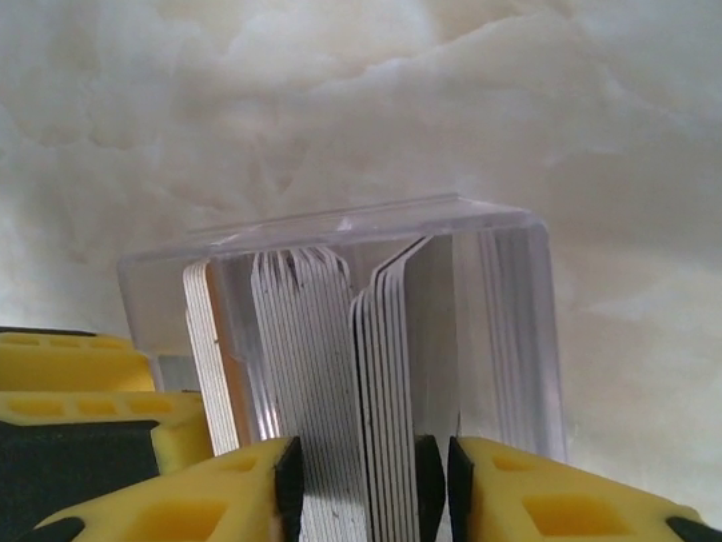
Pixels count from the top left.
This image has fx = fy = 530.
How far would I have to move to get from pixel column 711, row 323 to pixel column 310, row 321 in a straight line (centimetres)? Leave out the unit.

10.1

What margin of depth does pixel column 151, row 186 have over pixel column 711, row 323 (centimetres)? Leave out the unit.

5.1

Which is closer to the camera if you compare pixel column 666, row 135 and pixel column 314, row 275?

pixel column 314, row 275

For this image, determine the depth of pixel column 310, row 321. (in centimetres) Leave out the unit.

9.1

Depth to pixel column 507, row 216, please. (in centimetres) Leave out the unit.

13.3

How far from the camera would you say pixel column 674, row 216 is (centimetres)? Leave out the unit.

12.4

